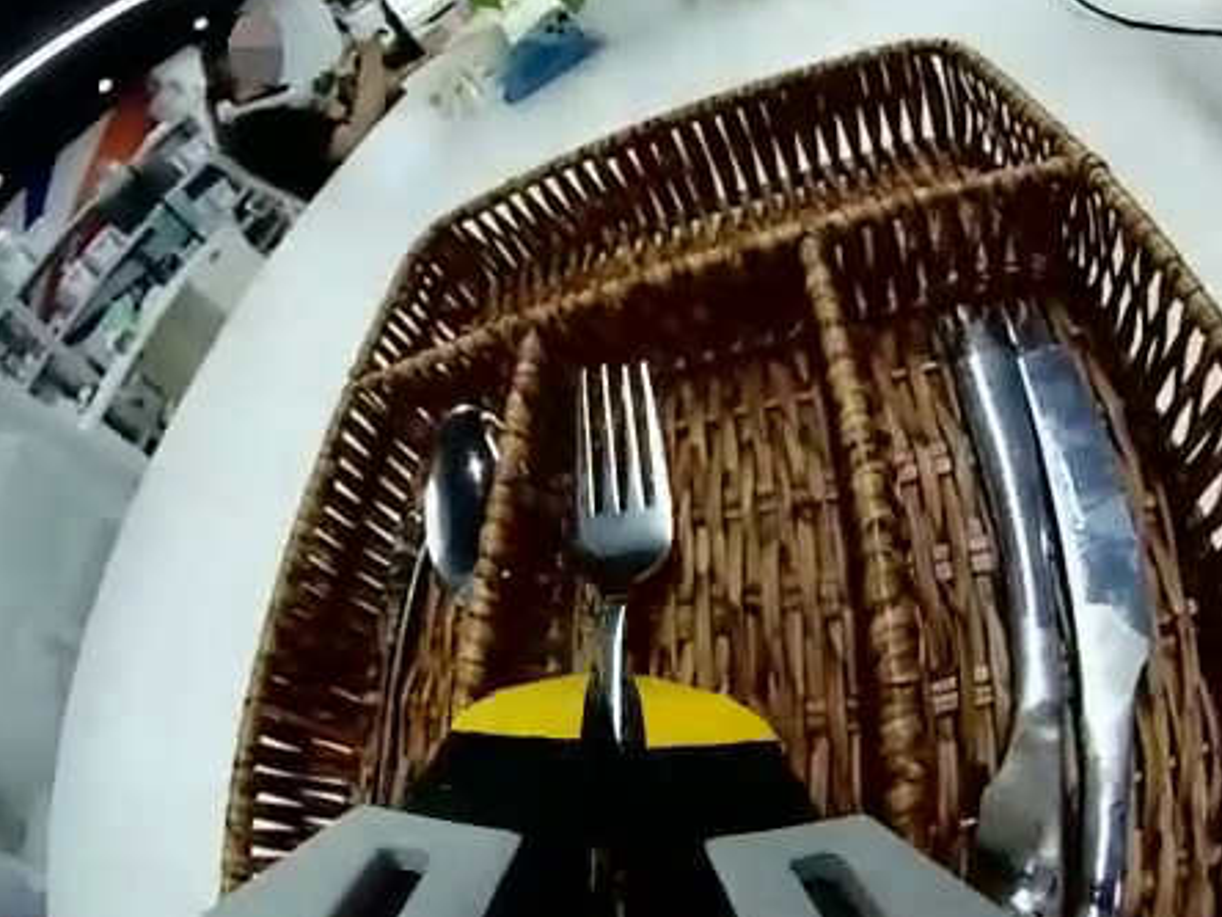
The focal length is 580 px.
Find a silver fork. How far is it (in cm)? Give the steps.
Position in the image: (623, 466)
Edges: (579, 556), (664, 556)
Span in pixels = 664 - 579 = 85 px
Actual span ≈ 2.0 cm
Depth = focal length · actual span / span in pixels = 580 · 2.0 / 85 = 13.6 cm
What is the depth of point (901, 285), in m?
0.144
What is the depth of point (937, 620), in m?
0.106
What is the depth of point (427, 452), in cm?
21.1
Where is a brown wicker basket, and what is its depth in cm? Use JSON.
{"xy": [769, 243], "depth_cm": 14.0}
